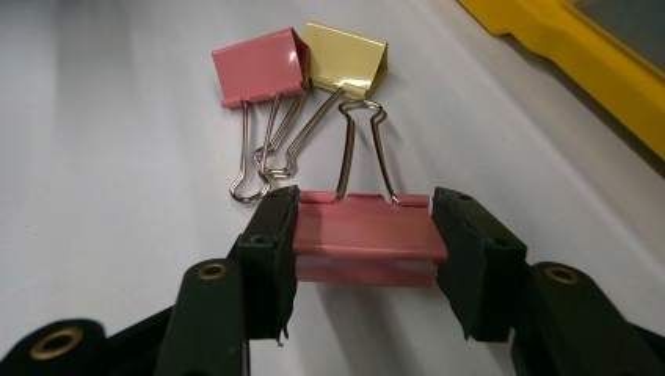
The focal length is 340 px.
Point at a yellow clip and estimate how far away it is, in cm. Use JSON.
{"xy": [350, 57], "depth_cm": 14.9}
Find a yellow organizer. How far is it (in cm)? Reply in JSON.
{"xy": [621, 77], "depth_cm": 12.6}
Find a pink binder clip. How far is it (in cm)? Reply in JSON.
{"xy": [367, 242], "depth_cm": 7.9}
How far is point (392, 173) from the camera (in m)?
0.14
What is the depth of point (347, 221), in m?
0.09
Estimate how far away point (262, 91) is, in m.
0.15
